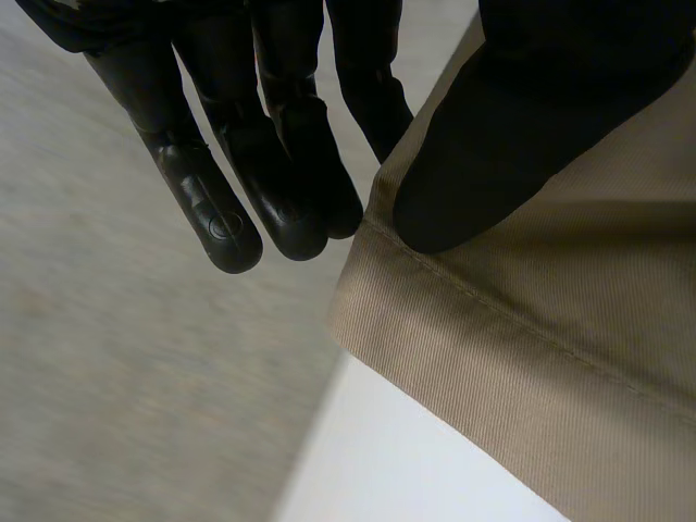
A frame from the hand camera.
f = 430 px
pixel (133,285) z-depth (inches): 22
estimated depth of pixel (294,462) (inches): 23
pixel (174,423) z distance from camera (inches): 23
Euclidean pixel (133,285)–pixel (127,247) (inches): 2
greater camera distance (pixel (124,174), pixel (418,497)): pixel (124,174)
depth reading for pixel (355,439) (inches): 18
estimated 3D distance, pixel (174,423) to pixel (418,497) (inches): 15
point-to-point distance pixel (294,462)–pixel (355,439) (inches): 7
